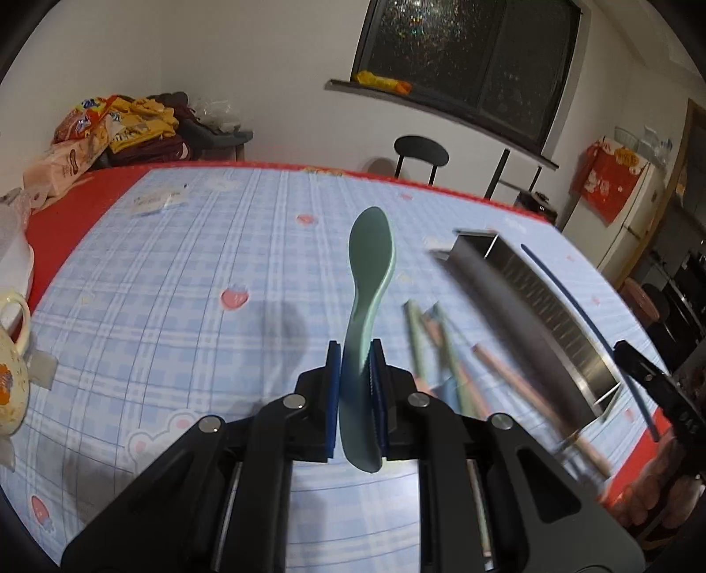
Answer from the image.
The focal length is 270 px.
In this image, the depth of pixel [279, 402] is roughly 8 cm.
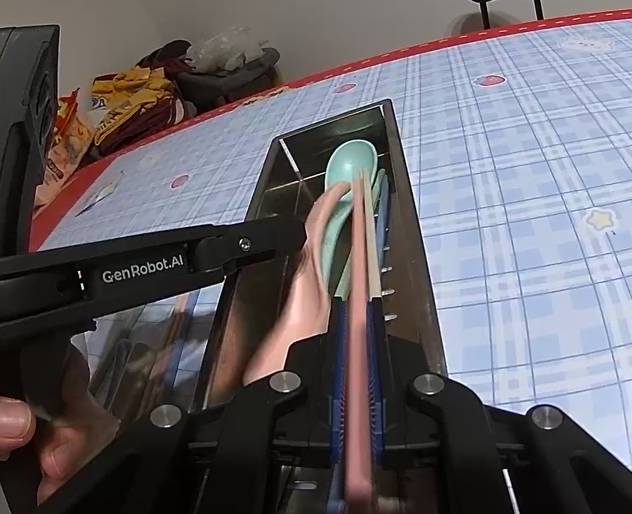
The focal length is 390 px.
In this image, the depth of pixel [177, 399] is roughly 20 cm.
